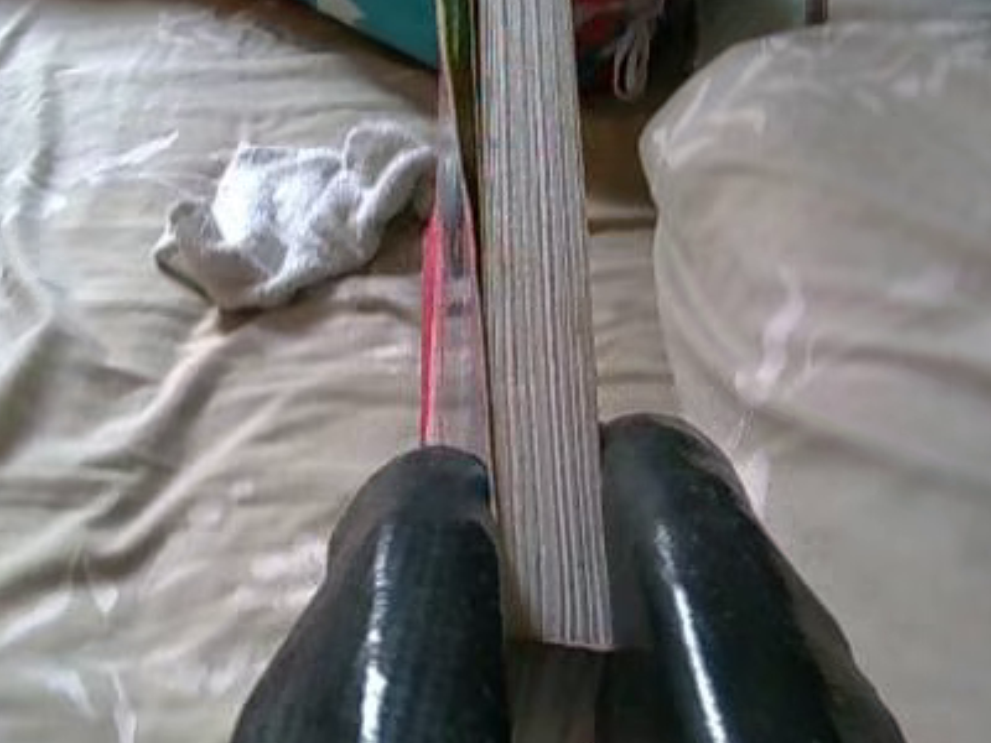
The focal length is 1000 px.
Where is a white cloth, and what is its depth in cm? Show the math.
Location: (291, 216)
Edges: (202, 293), (395, 123)
Span in pixels = √((395 - 202)² + (293 - 123)²) = 257 px
Real span ≈ 16.1 cm
Distance = focal length × real span / span in pixels = 1000 × 16.1 / 257 = 62.6 cm
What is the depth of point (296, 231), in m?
0.582
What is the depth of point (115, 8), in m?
0.836
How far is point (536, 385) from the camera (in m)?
0.087
